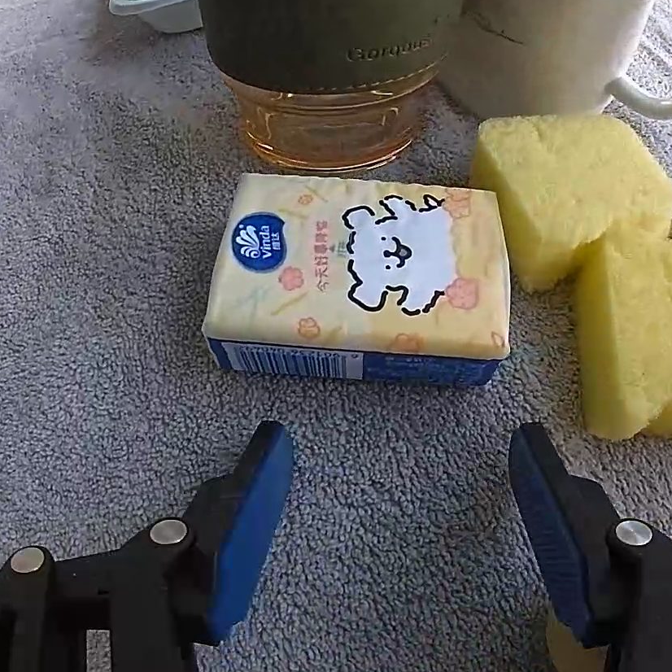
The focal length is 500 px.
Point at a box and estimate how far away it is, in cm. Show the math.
Pixel: (336, 277)
Edges: (214, 270), (508, 289)
Apparent span = √((508 - 214)² + (289 - 270)²) = 295 px
Real span ≈ 7.3 cm
Distance from the camera = focal length × real span / apparent span = 500 × 7.3 / 295 = 12.4 cm
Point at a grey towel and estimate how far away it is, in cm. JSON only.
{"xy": [10, 373], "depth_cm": 12.4}
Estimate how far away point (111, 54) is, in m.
0.214
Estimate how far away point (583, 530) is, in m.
0.075
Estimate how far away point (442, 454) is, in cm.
12.5
